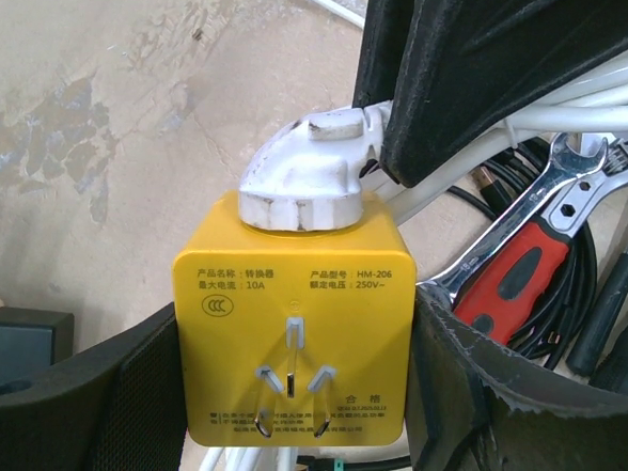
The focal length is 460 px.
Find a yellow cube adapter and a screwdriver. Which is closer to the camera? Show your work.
Yellow cube adapter: at (295, 302), depth ≈ 11.1 cm
Screwdriver: at (625, 372), depth ≈ 26.2 cm
Comparison: 11.1 < 26.2
Closer to the camera: yellow cube adapter
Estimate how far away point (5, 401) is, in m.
0.06
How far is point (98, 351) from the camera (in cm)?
9.5
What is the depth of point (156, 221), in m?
0.32
